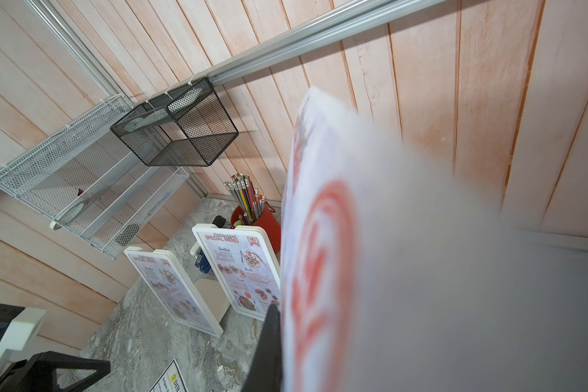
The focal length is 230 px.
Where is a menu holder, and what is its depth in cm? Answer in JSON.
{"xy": [197, 304], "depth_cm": 44.1}
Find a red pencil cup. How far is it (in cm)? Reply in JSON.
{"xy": [266, 219], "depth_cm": 51.8}
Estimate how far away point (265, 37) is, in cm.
39.0
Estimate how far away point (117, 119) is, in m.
0.685
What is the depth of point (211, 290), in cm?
59.0
